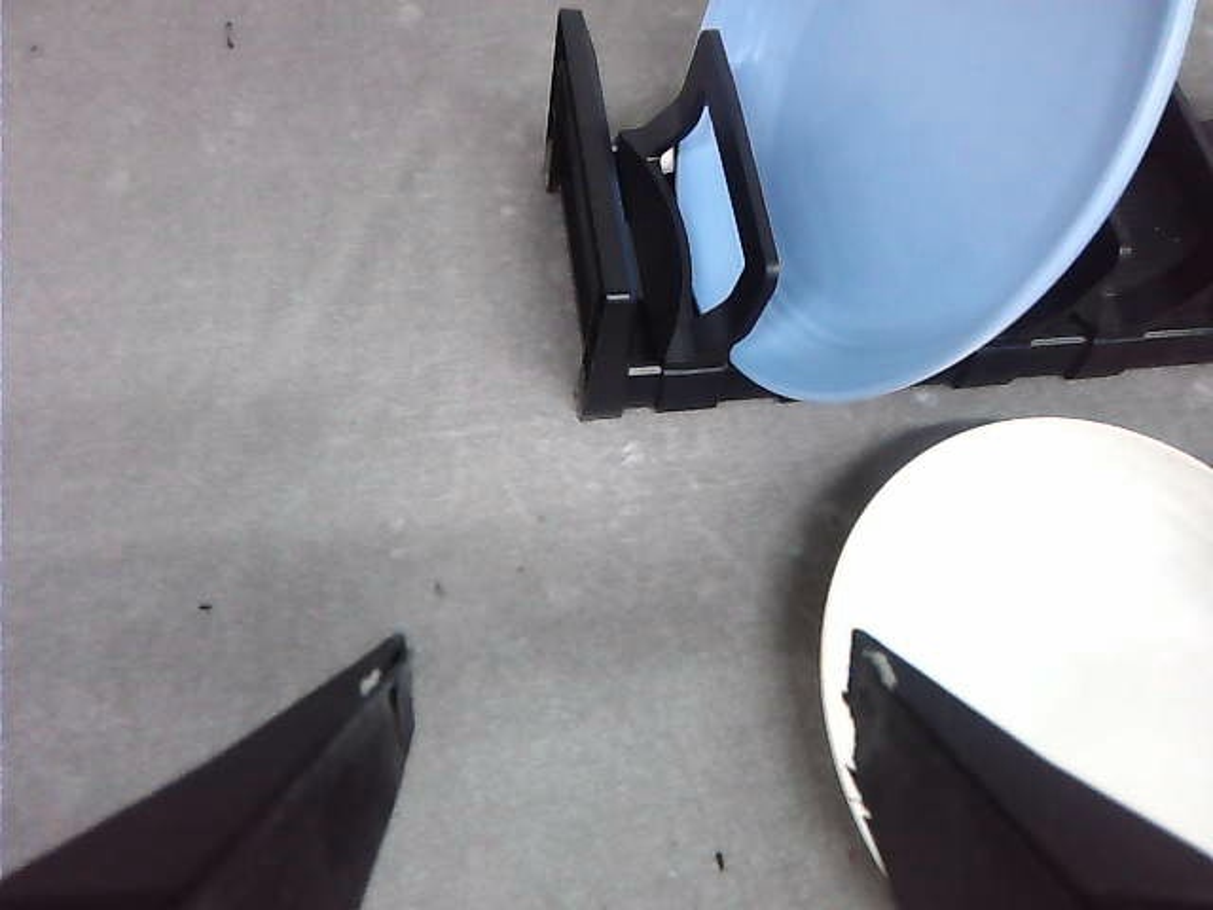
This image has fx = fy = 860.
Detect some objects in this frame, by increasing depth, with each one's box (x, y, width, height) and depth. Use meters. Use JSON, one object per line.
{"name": "light blue plate", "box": [677, 0, 517, 400], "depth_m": 0.272}
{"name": "white plate", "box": [821, 419, 392, 444], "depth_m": 0.325}
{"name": "black dish rack", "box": [546, 9, 667, 410], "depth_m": 0.334}

